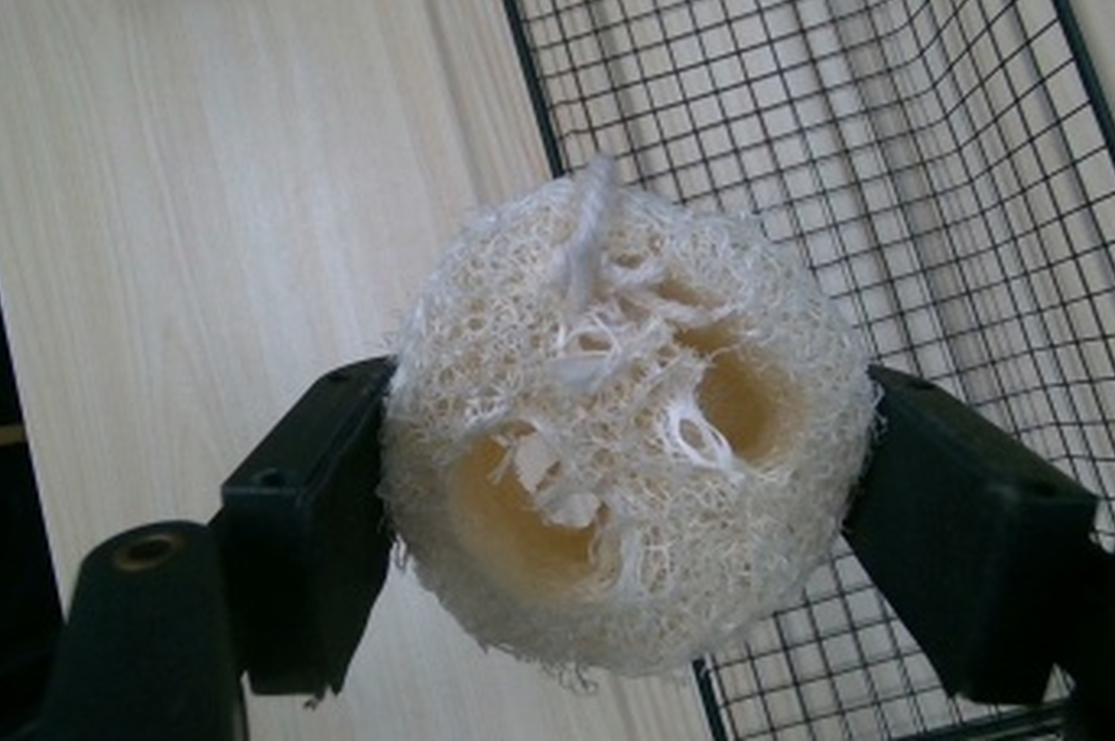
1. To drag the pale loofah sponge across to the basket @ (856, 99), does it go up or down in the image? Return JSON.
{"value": "up"}
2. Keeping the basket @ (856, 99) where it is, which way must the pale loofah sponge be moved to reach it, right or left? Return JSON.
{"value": "right"}
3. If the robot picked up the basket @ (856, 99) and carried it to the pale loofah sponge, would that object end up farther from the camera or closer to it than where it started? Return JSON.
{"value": "closer"}
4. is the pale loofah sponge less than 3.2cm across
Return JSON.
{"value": false}
